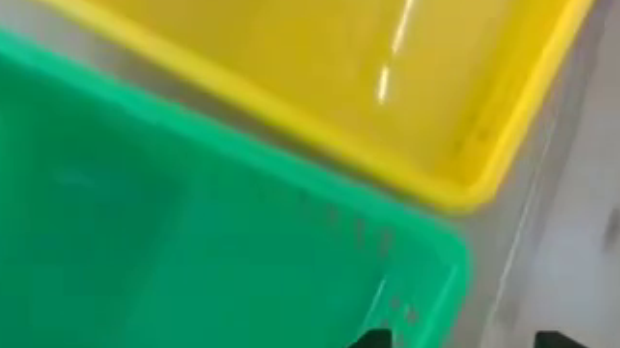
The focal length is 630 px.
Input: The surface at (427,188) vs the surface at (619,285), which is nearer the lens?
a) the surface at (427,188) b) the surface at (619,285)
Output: a) the surface at (427,188)
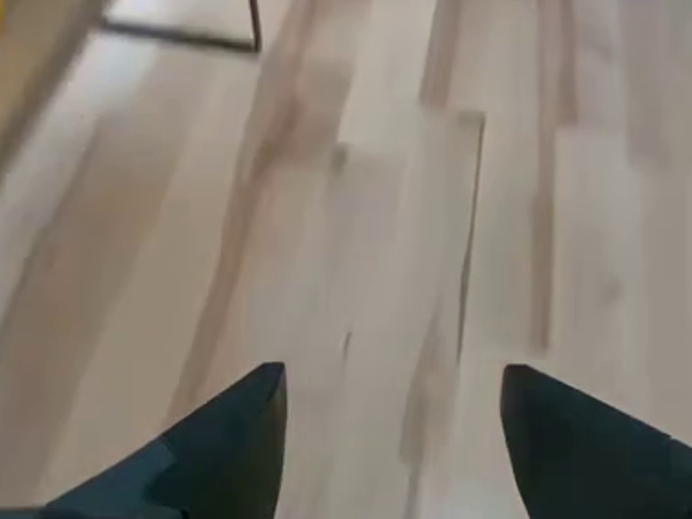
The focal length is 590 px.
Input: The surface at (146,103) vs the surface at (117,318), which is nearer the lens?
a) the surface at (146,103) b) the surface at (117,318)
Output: b) the surface at (117,318)
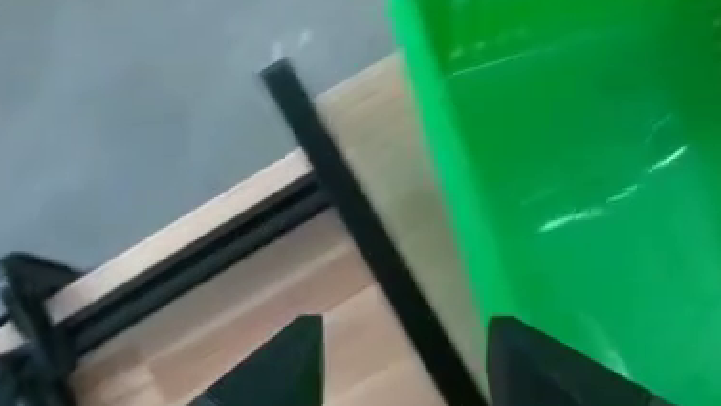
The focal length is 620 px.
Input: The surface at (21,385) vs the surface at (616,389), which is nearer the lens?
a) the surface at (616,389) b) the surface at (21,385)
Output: a) the surface at (616,389)
